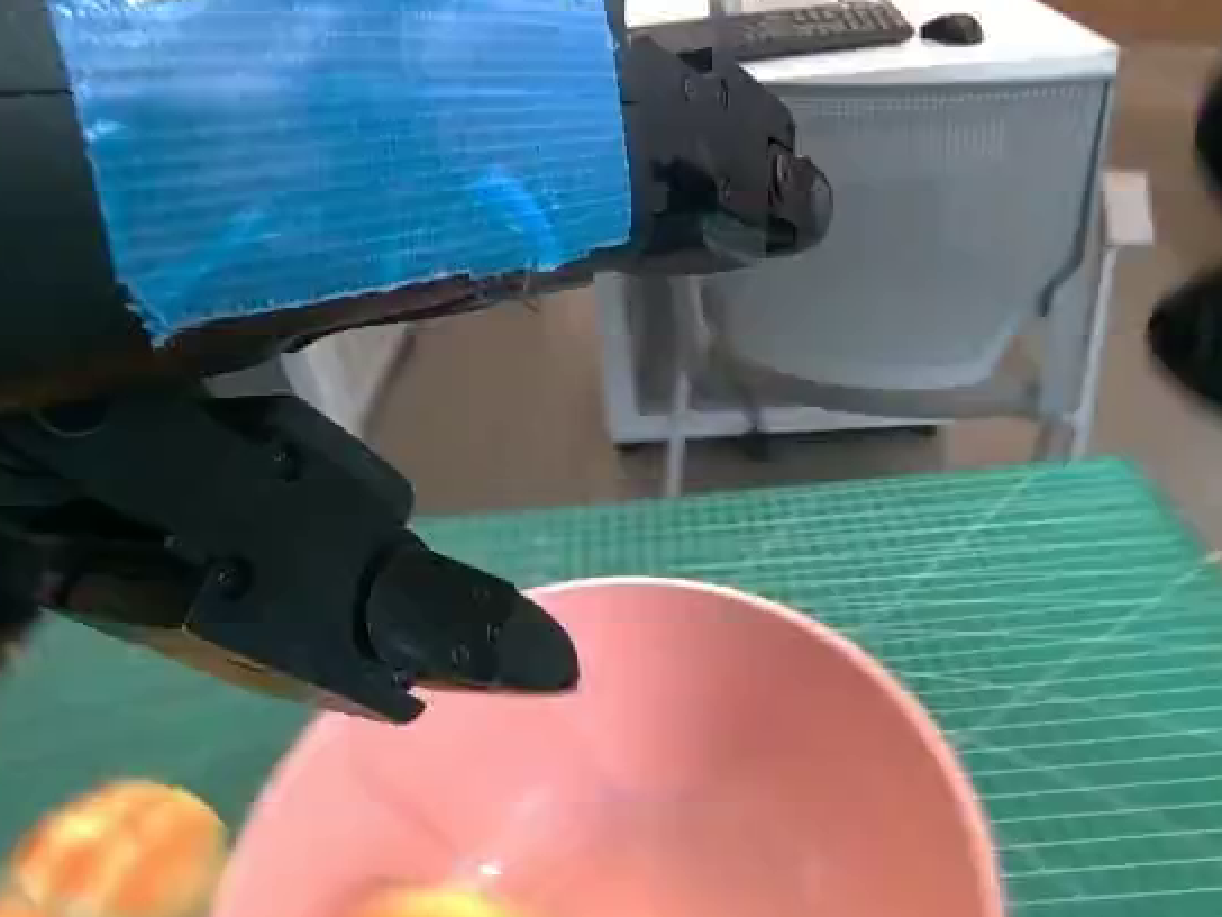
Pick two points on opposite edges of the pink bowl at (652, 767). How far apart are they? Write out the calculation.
Physical span ~ 19.1 cm
Edge pixels: (281, 761), (960, 761)
Span in the image = 960 - 281 = 679 px
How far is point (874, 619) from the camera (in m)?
0.41
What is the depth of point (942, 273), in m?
0.98
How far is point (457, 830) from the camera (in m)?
0.29
